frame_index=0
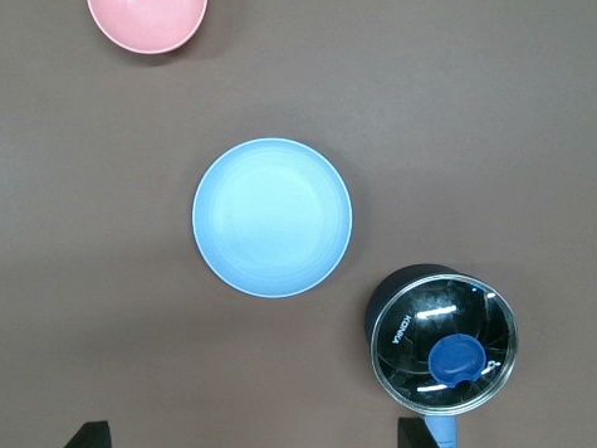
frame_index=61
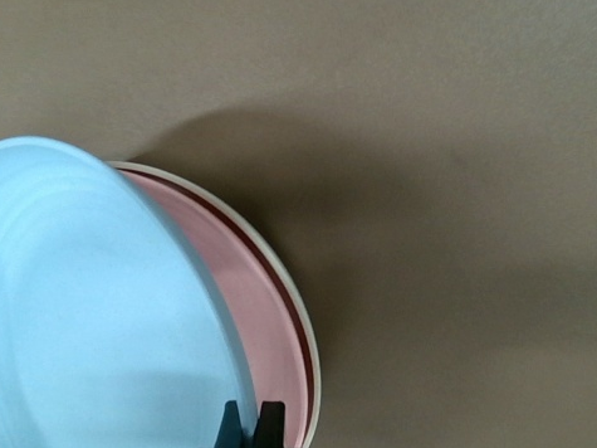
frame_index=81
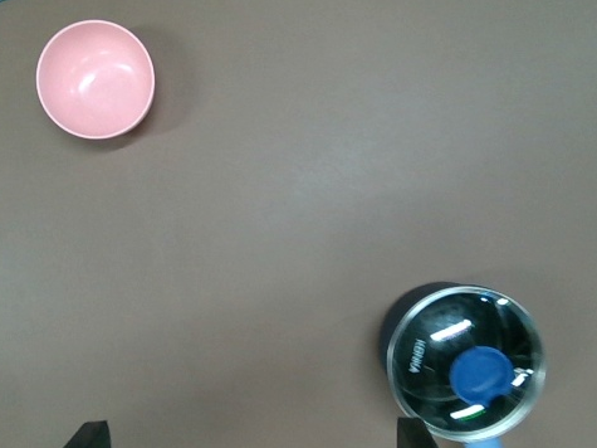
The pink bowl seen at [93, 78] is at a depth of 0.60 m.
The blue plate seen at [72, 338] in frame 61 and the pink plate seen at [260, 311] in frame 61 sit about 0.08 m from each other.
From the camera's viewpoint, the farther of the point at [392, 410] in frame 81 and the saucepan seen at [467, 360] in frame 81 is the point at [392, 410] in frame 81.
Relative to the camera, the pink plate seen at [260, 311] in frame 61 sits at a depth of 0.20 m.
